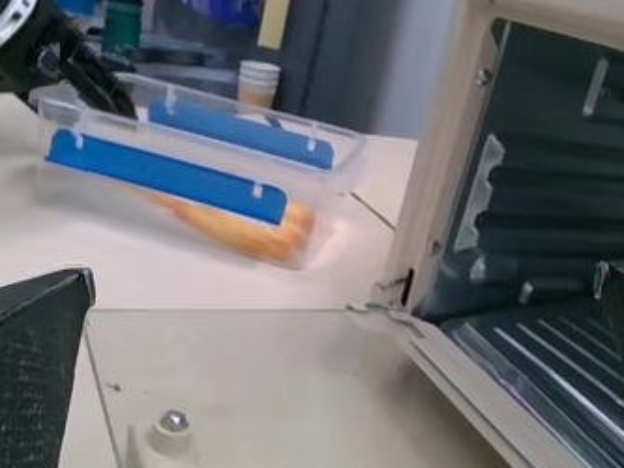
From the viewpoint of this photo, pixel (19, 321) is 8.0 cm away.
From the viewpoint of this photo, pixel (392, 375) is 36.6 cm away.
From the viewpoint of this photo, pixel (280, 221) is 42.9 cm away.
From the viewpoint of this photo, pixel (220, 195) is 42.9 cm away.
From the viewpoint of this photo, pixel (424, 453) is 30.8 cm away.
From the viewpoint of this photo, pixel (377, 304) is 34.3 cm away.
